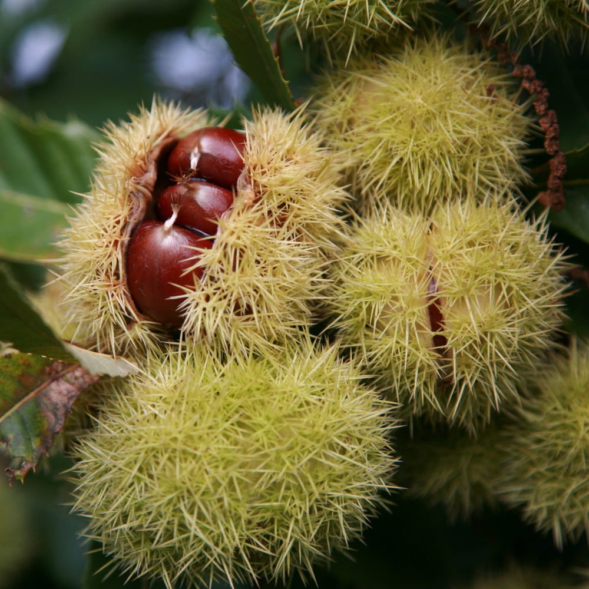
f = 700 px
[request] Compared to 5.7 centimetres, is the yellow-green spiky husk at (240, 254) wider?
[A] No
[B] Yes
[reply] B
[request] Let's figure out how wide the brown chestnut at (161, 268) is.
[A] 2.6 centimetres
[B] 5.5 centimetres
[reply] A
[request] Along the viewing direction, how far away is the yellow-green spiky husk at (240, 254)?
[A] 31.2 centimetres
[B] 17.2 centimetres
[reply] B
